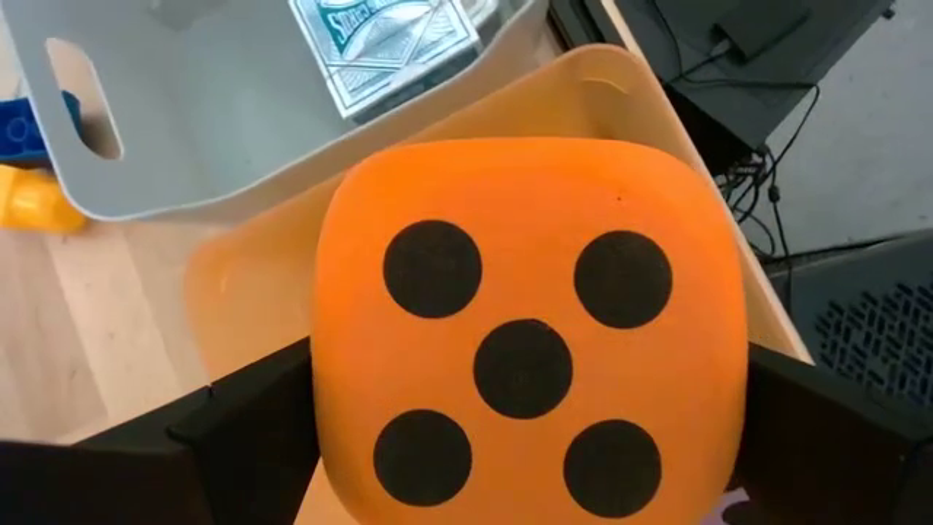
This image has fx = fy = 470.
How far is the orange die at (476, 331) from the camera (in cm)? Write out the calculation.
True size: about 7.4 cm
Edges: (312, 331), (745, 331)
Apparent size = 745 - 312 = 433 px
Depth = focal length * true size / apparent size = 470 * 7.4 / 433 = 8.0 cm
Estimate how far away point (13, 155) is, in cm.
24.6
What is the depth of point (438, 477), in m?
0.080
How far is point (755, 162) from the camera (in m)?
0.622
